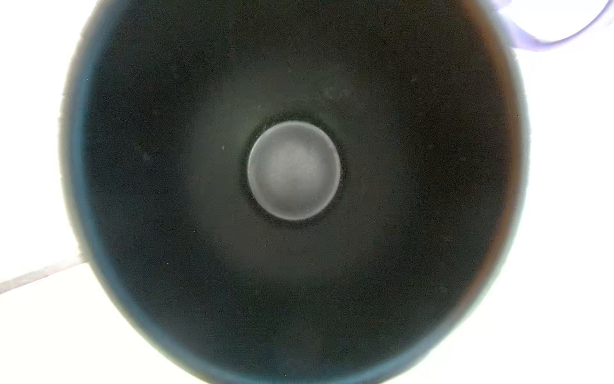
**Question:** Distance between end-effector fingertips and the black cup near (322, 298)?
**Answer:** Around 14 millimetres to the black cup near (322, 298).

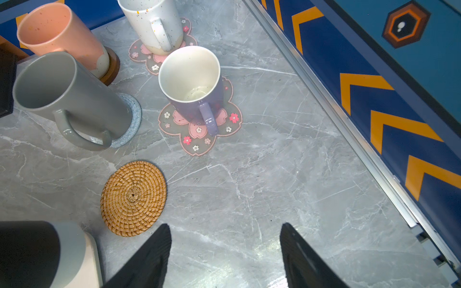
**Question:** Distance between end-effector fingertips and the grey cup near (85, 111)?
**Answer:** Around 238 millimetres to the grey cup near (85, 111).

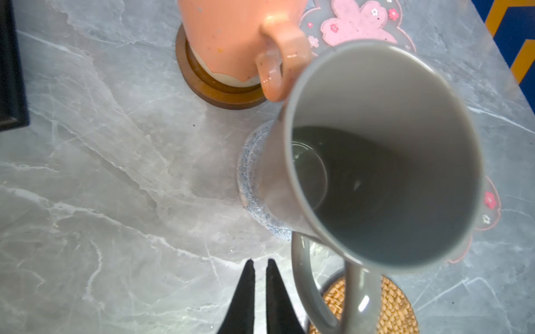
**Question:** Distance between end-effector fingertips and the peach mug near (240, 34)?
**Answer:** Around 125 millimetres to the peach mug near (240, 34).

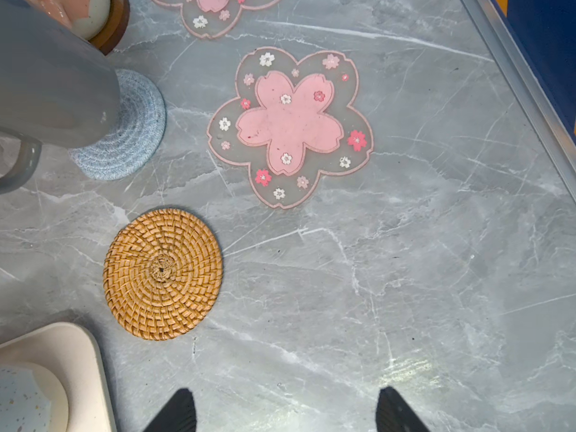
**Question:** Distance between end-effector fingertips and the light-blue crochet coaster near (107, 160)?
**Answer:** Around 289 millimetres to the light-blue crochet coaster near (107, 160).

